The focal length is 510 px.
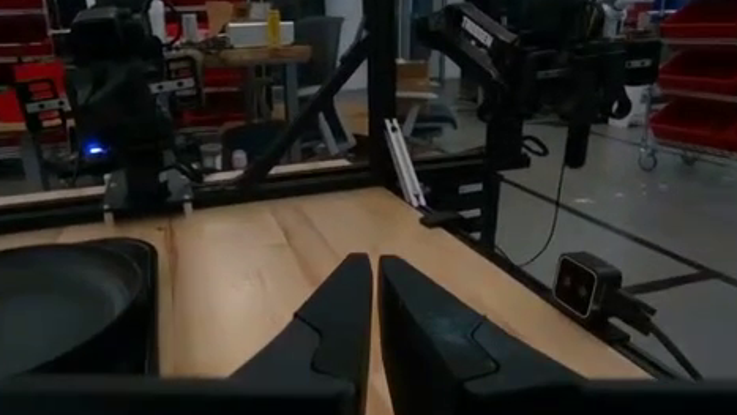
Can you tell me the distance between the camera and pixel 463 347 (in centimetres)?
6.8

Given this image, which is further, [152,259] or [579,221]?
[579,221]

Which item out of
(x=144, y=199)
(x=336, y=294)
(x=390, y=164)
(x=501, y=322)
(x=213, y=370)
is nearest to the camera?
(x=336, y=294)

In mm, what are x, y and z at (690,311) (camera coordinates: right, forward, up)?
(1322, 2189, -428)

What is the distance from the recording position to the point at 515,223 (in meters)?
3.023

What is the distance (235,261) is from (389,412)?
11.30 inches

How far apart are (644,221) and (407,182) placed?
272.8 cm

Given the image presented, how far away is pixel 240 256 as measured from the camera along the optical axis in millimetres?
585

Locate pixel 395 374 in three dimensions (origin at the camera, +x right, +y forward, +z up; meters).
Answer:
(0.005, 0.094, -0.030)

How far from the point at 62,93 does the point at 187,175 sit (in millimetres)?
267

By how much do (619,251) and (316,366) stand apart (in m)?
2.913

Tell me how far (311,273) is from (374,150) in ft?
1.090

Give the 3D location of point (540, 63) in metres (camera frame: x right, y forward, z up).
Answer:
(0.262, 0.793, 0.220)

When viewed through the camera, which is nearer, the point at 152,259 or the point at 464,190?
the point at 152,259

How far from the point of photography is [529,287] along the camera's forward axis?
519mm

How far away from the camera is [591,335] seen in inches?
17.44

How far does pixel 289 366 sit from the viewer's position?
2.40 inches

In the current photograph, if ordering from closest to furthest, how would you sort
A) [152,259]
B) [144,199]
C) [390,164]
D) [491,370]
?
[491,370] < [152,259] < [144,199] < [390,164]

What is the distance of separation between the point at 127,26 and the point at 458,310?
556 mm

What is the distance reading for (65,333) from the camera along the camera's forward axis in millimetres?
429

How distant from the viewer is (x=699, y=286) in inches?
94.07

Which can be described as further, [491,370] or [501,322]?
[501,322]

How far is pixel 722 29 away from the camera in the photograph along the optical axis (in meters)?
3.371
